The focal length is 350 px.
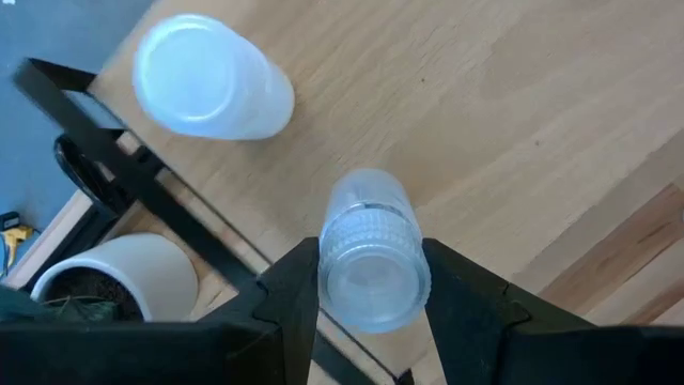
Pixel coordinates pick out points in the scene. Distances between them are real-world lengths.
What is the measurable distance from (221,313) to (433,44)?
128 mm

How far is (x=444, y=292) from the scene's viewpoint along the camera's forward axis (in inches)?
3.30

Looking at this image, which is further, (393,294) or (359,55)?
(359,55)

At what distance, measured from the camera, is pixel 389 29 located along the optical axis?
14.0 cm

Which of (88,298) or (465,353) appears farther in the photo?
(88,298)

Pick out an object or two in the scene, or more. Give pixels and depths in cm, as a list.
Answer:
- white bottle (369, 257): 9.2 cm
- white plant pot (119, 279): 24.7 cm

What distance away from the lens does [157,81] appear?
0.09 metres

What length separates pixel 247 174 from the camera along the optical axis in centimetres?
15.3

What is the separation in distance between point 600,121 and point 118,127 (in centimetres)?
20.6

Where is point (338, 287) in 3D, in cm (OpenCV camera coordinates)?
(-0.2, 2.5, 9.5)

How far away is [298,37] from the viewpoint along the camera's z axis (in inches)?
5.61

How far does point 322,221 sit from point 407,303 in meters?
0.07

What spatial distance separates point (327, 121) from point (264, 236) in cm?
5.9

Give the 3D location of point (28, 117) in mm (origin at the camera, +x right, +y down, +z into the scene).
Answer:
(-1080, -267, 1170)

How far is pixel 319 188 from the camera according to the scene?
15.3cm

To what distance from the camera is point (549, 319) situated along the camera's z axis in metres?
0.06

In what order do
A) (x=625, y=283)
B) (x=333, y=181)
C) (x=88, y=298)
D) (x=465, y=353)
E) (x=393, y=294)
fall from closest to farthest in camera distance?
(x=465, y=353) < (x=393, y=294) < (x=333, y=181) < (x=88, y=298) < (x=625, y=283)

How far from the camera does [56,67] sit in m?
0.13
